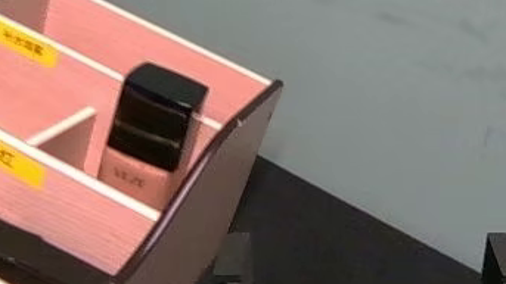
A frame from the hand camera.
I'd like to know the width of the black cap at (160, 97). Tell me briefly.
About 3.6 centimetres, judging by the image.
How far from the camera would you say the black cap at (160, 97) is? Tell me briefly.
Its depth is about 27.5 centimetres.
